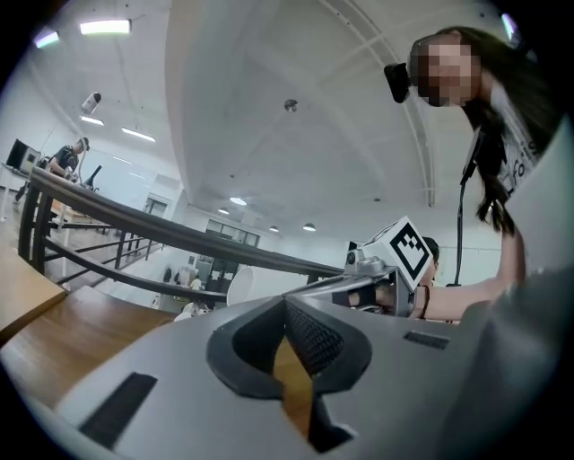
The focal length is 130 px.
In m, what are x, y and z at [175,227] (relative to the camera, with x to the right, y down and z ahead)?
(-0.372, -0.009, 0.384)

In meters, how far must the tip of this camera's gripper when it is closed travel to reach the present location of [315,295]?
0.04

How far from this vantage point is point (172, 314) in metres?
0.31

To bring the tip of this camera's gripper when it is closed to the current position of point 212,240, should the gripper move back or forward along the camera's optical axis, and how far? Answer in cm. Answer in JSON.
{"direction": "forward", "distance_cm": 34.8}

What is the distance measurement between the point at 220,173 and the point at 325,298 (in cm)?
476.0

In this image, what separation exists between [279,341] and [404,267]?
0.461 feet

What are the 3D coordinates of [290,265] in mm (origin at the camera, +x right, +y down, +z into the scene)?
(23, 175, 657)

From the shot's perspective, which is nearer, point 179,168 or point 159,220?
point 159,220

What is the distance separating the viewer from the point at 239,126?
2349 mm

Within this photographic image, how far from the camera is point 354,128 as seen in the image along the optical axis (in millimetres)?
1978

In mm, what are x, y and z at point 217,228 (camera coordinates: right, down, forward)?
(-3353, -82, 6280)

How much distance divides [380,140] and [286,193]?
9.884 ft

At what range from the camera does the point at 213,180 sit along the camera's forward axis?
426.8 cm

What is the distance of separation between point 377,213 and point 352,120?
3229 mm

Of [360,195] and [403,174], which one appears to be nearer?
[403,174]

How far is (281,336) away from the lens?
0.09 m

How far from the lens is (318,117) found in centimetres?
195.7

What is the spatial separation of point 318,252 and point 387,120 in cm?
571.5

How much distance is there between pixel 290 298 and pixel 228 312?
4.5 centimetres

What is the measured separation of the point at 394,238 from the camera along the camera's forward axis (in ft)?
0.41

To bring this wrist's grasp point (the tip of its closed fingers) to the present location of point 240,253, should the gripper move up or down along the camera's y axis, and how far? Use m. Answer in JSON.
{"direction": "down", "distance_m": 0.039}

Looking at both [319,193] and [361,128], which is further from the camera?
[319,193]

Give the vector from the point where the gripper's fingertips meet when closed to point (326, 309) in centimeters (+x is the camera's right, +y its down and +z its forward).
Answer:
(1.8, -0.3, -3.3)

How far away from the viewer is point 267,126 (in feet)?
7.55

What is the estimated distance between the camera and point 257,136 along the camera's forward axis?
2554 mm

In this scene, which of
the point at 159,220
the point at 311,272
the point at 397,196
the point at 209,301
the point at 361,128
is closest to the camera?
the point at 159,220

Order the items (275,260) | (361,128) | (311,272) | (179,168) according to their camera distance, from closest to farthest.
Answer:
(275,260) < (311,272) < (361,128) < (179,168)
